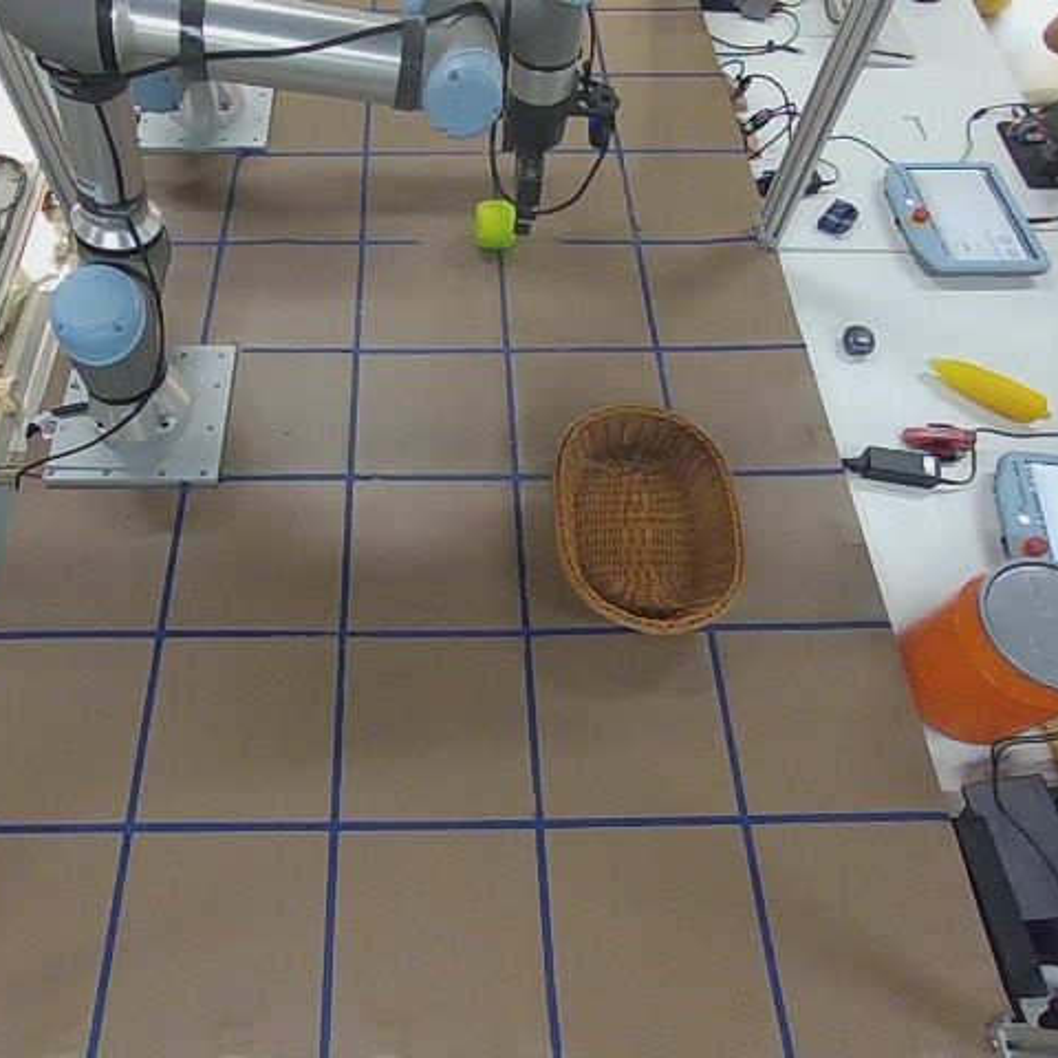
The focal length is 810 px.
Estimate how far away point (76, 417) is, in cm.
121.4
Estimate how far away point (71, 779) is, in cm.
97.6
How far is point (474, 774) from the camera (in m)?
0.974
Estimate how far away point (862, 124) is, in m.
1.696
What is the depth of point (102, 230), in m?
1.056
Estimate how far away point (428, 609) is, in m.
1.082
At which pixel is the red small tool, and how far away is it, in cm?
(940, 439), 127.3 cm
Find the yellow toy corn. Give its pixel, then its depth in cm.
(1008, 400), 129.6 cm
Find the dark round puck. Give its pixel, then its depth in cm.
(856, 340), 138.7 cm
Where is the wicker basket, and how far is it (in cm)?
(651, 538), 111.1 cm
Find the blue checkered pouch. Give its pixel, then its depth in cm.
(838, 217), 152.7 cm
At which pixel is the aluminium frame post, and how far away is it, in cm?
(856, 45), 109.8 cm
